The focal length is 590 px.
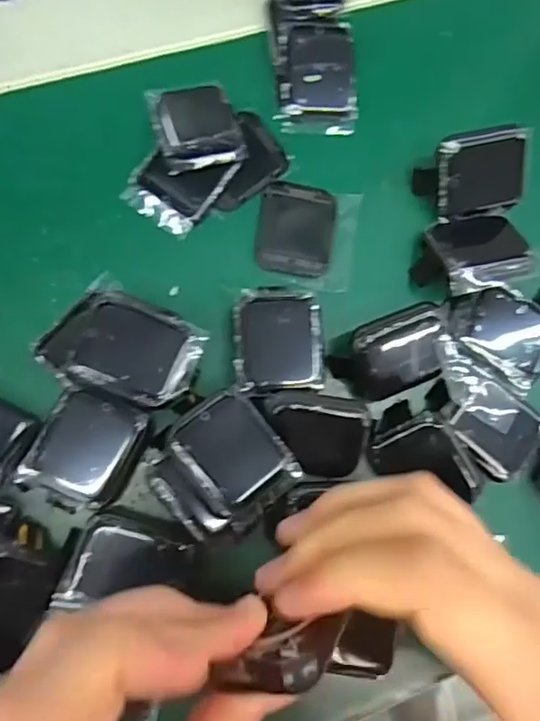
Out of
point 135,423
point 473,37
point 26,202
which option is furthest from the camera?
point 473,37

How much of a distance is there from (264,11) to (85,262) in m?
0.140

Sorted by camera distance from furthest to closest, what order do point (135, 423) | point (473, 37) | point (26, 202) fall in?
point (473, 37)
point (26, 202)
point (135, 423)

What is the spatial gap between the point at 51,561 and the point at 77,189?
15.4cm

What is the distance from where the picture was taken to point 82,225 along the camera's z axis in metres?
0.254

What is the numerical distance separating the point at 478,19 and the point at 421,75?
0.044 meters

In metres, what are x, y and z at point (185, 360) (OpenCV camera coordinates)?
(-0.033, 0.000, 0.236)

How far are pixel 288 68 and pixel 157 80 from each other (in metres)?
0.057

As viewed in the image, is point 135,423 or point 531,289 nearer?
point 135,423

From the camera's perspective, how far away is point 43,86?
0.856ft

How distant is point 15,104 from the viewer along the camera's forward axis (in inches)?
10.18

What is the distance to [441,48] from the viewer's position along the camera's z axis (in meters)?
0.286

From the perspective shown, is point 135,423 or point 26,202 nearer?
point 135,423

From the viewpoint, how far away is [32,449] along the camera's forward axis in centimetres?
22.3

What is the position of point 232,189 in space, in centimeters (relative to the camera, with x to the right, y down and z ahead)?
(-1.6, -7.4, 26.2)

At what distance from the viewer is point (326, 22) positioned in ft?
0.890

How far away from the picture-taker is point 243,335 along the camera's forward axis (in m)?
0.238

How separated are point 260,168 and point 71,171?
80mm

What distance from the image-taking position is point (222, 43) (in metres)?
0.274

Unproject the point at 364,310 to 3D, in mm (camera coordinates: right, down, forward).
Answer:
(42, -22, 261)

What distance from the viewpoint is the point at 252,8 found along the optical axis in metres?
0.274

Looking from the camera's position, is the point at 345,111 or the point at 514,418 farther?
the point at 345,111

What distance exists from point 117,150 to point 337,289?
112 mm
